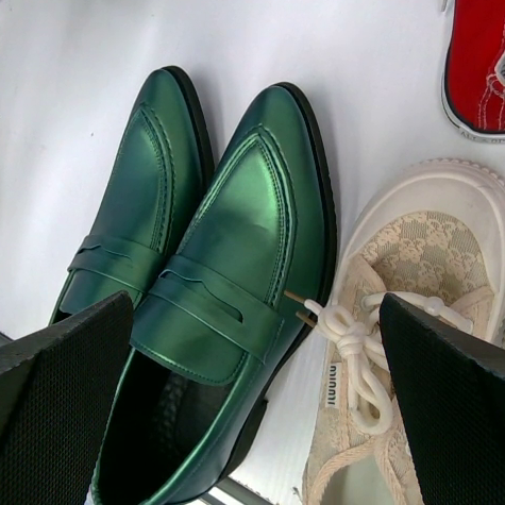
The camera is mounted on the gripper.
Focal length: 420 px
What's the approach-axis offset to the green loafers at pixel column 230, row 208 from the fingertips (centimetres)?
Roughly 10.8 cm ahead of the tips.
